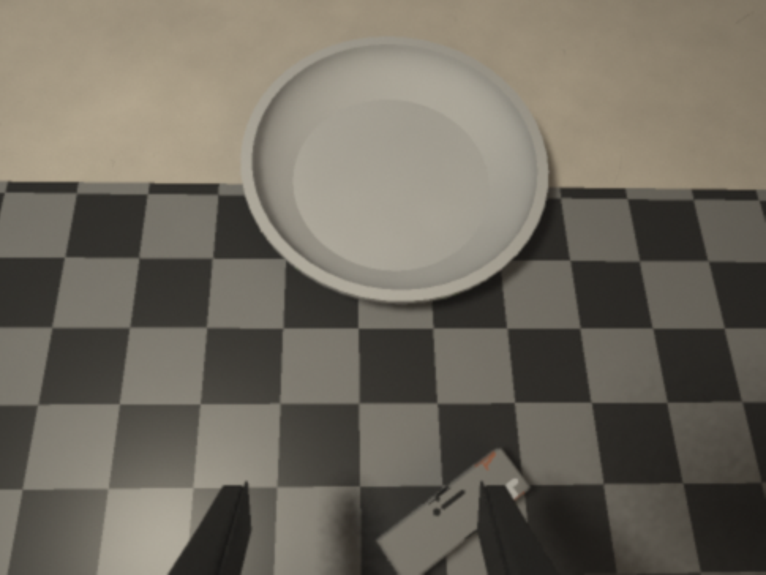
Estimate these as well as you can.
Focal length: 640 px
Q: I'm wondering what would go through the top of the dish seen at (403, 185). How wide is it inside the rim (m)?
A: 0.129m
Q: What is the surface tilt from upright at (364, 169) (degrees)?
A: 90 deg
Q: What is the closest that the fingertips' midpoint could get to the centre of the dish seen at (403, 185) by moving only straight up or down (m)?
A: 0.152m
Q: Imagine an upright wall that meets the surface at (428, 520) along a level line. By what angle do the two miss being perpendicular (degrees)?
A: 0 deg
